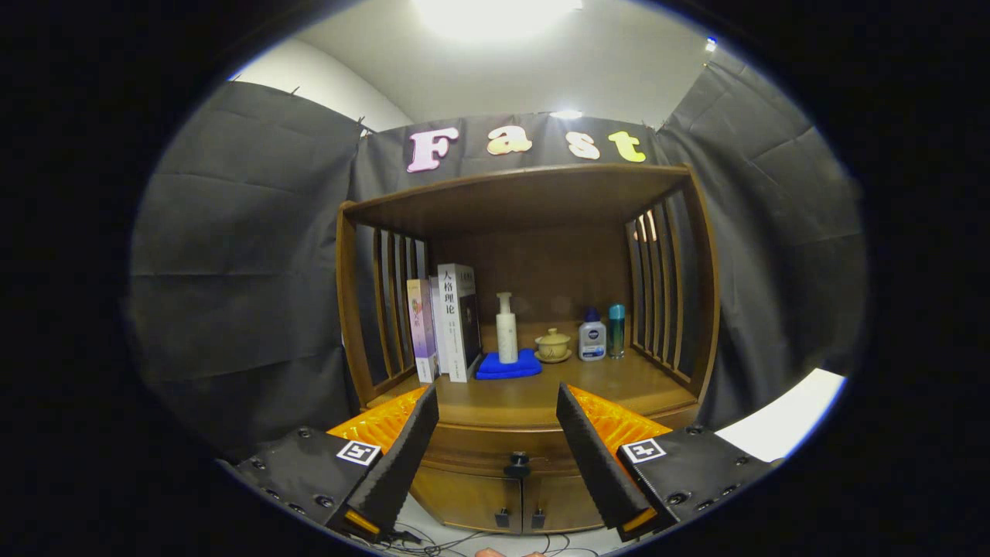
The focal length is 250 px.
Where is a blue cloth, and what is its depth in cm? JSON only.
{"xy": [527, 366], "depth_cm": 48.5}
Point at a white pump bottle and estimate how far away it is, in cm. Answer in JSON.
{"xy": [506, 318], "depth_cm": 54.4}
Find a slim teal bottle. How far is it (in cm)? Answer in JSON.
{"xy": [616, 312], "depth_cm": 50.7}
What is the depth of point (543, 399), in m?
0.367
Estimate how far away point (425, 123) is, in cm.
100.1
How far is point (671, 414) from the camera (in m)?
0.249
